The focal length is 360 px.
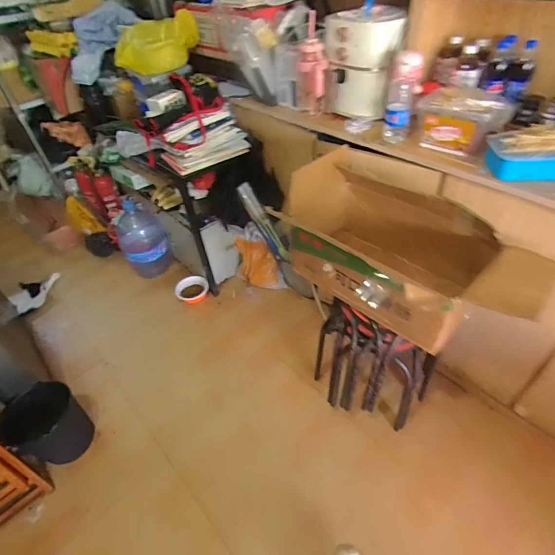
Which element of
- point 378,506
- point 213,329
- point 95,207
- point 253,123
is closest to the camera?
point 378,506

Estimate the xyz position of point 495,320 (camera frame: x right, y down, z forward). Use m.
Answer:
(0.680, 0.134, 1.115)

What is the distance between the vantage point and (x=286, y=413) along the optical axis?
134.0 centimetres

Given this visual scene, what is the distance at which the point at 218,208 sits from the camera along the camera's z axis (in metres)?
1.66

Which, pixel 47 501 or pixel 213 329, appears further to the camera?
pixel 213 329

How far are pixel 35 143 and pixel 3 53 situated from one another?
1.446 feet

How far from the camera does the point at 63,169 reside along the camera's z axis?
2.24 m

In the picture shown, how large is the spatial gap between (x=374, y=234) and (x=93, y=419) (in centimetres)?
131.9

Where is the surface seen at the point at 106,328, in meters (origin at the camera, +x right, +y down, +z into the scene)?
(-0.874, 0.260, 1.868)

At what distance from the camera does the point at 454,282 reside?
1.09 m

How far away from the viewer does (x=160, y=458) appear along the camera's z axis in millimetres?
1329

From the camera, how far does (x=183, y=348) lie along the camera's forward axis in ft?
5.55

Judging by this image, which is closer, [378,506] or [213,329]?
[378,506]

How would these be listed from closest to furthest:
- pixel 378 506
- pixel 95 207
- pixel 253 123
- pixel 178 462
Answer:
1. pixel 378 506
2. pixel 178 462
3. pixel 253 123
4. pixel 95 207

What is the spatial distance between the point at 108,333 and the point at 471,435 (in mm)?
1663

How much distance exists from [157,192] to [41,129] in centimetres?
89.9

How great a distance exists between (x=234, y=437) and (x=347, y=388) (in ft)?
1.48

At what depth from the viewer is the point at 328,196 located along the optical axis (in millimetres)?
1274

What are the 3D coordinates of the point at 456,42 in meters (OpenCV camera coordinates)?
(0.562, -0.737, 1.116)

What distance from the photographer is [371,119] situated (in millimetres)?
1218

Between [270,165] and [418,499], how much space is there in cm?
137.0

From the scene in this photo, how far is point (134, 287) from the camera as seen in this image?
203.2cm

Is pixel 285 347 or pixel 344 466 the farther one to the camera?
pixel 285 347
